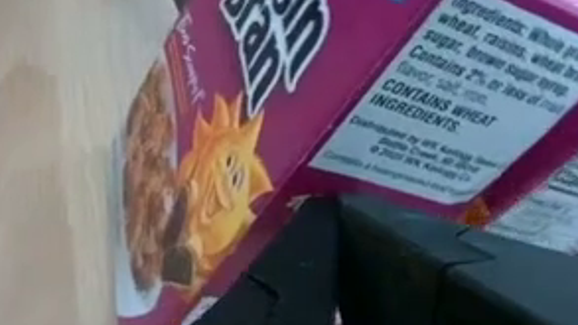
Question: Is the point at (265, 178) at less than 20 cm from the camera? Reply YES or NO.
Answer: YES

